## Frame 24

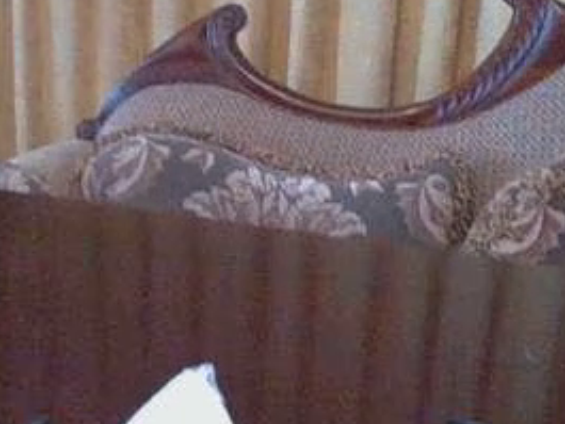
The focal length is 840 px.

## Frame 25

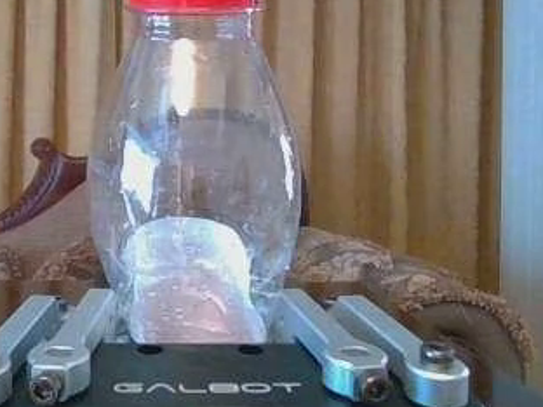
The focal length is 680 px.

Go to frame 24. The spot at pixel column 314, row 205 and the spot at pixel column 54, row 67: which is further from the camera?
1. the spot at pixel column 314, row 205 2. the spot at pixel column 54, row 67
2
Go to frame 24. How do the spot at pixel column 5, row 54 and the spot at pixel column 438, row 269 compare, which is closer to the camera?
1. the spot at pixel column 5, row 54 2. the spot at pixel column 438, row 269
2
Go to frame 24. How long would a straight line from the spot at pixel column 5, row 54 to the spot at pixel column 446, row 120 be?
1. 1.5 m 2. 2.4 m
1
